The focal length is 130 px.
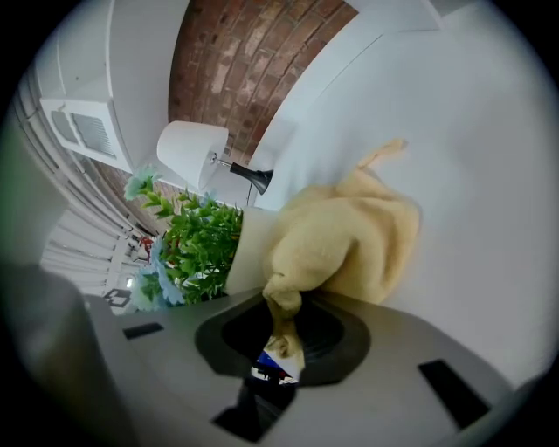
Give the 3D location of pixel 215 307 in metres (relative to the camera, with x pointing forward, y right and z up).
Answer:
(0.062, -0.038, -0.048)

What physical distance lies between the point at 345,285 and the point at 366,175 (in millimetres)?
109

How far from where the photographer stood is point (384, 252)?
9.4cm

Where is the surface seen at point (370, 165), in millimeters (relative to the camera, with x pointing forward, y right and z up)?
(121, 94, 61)

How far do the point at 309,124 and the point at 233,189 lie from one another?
0.374m

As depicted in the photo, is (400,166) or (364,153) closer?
(400,166)

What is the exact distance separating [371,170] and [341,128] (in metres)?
0.101

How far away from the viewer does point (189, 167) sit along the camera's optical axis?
303 millimetres

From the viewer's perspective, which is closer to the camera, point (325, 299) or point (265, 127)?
point (325, 299)

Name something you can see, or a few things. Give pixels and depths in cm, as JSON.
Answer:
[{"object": "yellow cloth", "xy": [349, 245], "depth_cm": 10.1}]

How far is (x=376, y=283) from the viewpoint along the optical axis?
0.304 ft

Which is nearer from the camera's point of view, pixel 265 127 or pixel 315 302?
pixel 315 302

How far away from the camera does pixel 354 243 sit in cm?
10.1

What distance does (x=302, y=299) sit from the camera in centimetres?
8.5

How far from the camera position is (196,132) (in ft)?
0.924

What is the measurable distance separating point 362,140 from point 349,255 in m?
0.130

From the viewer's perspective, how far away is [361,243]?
100 mm

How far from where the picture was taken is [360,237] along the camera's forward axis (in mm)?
100
